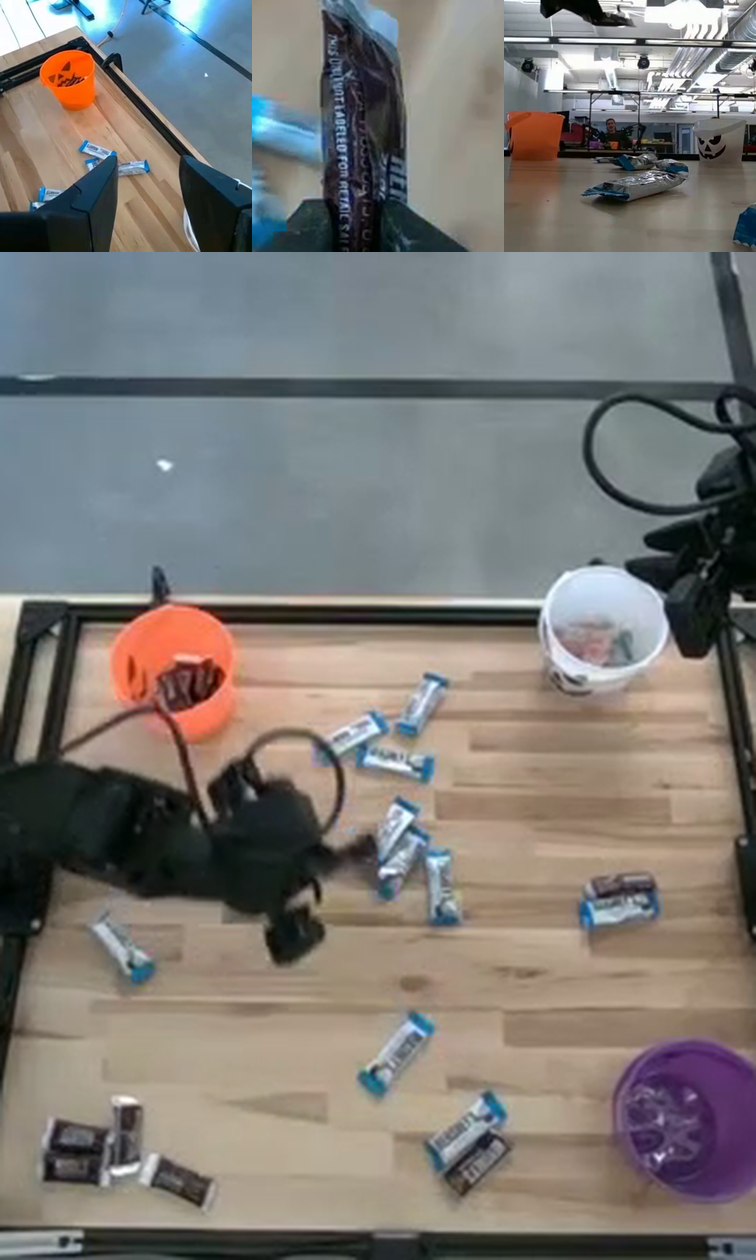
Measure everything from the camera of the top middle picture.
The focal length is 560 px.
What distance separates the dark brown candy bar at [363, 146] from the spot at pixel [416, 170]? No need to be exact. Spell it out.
twenty-six centimetres
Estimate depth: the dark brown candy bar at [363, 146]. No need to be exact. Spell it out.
eleven centimetres
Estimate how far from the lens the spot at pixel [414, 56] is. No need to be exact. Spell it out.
forty centimetres
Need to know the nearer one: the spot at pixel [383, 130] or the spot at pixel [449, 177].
the spot at pixel [383, 130]
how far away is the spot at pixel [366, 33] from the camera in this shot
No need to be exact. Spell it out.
twelve centimetres
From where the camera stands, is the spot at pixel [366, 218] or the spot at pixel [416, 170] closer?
the spot at pixel [366, 218]
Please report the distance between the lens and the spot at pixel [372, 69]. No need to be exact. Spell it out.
eleven centimetres
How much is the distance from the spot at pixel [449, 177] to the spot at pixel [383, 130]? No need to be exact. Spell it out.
twenty-six centimetres
